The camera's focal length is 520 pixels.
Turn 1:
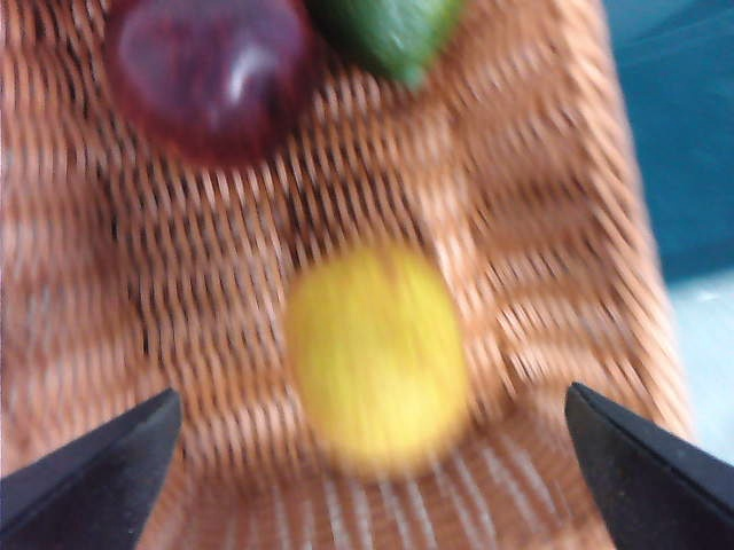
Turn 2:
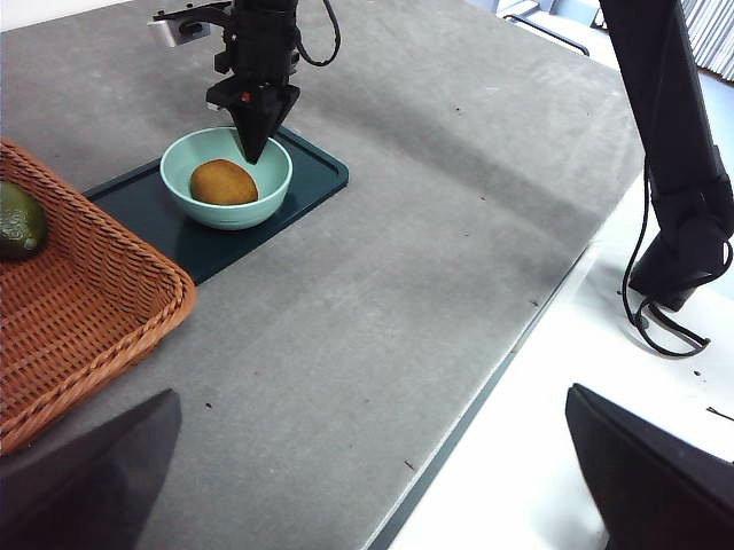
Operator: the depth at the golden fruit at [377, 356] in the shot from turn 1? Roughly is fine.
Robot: around 0.15m
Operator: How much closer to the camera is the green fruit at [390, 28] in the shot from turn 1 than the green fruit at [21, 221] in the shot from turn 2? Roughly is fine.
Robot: 0.27m
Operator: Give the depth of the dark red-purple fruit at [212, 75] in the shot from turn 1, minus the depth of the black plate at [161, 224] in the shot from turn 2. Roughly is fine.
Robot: -0.38m
